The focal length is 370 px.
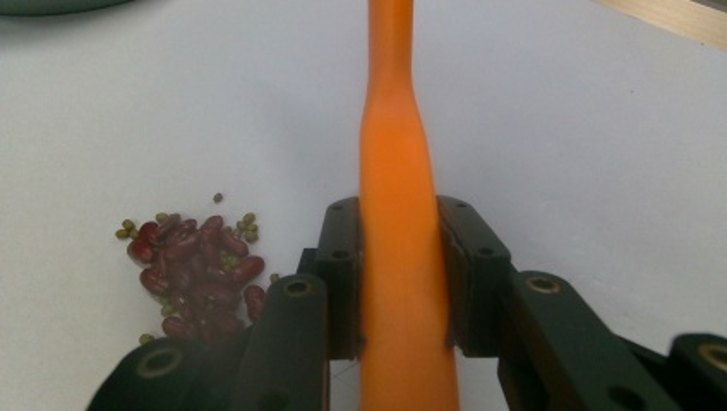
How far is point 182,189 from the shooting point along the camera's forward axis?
0.589 feet

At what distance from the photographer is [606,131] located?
21.2 cm

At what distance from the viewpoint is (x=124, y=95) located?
20.9 cm

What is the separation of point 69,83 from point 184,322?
0.17m

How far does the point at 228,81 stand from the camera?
0.22 meters

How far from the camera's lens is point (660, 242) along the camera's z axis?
0.583ft

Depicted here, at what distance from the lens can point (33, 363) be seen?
138mm

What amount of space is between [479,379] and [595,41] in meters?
0.24

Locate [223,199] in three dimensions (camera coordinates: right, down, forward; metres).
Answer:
(-0.066, -0.002, 0.178)

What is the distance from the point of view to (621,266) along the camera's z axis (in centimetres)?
17.0

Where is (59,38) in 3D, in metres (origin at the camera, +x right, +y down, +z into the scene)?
(-0.190, -0.104, 0.231)

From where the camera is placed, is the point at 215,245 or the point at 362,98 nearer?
the point at 215,245

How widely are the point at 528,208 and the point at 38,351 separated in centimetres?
21.6

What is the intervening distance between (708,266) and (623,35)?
174 millimetres

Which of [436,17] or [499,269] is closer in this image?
[499,269]

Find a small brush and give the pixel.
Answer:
[396, 172]

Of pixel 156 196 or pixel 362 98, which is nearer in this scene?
pixel 156 196

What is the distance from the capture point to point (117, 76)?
21.7 centimetres
